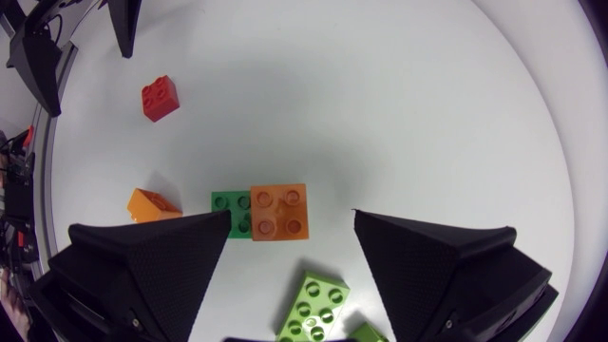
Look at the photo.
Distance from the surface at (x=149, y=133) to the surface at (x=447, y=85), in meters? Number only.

0.311

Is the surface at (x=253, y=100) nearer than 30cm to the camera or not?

yes

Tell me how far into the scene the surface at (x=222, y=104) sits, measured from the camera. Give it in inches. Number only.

7.0

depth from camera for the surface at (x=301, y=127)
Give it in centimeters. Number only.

17.0

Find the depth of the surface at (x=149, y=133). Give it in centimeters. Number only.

17.1

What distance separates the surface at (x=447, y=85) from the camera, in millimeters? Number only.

184

